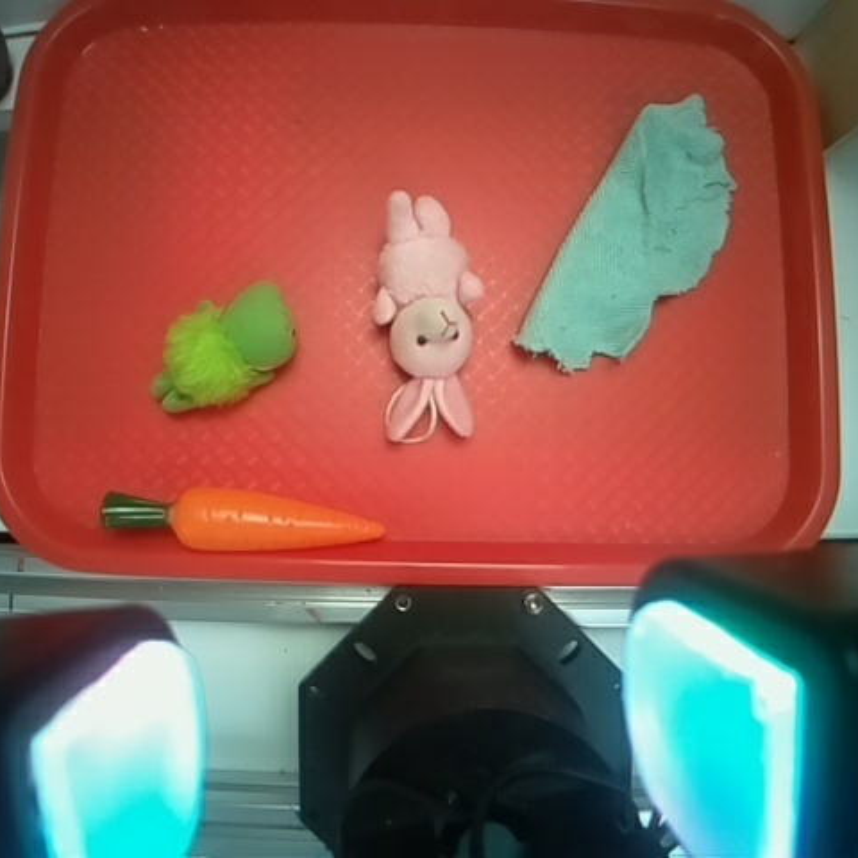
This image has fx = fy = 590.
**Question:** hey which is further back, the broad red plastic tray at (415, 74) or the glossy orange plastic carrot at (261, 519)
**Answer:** broad red plastic tray

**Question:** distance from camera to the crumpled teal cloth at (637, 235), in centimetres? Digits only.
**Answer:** 28.0

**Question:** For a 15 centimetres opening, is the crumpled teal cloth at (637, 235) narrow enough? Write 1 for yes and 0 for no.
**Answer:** 1

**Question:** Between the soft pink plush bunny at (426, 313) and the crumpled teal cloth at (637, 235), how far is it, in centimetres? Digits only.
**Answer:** 11.5

